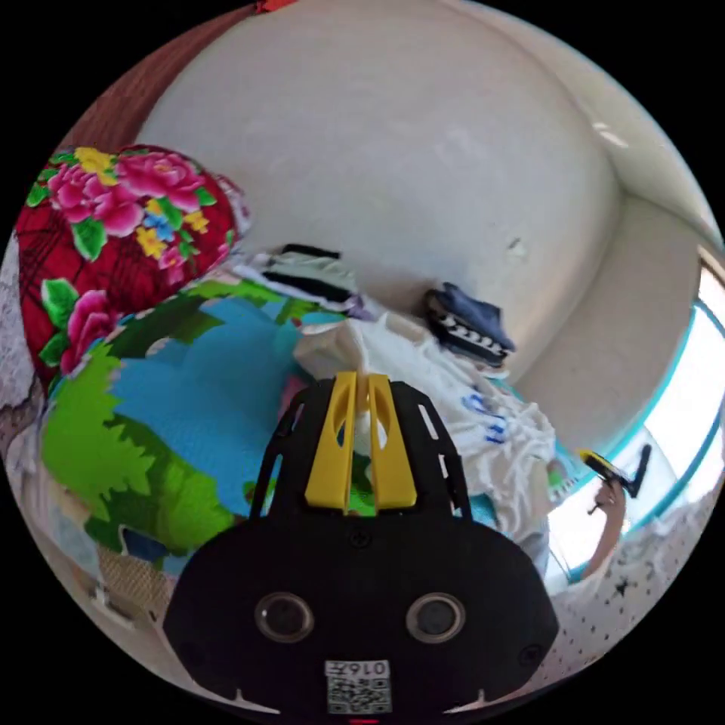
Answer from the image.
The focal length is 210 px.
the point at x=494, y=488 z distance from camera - 37.1 cm
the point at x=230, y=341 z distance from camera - 37.2 cm
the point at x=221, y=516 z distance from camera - 15.8 cm
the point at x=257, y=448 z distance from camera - 24.6 cm
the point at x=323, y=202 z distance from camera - 83.6 cm
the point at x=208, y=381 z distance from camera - 27.6 cm
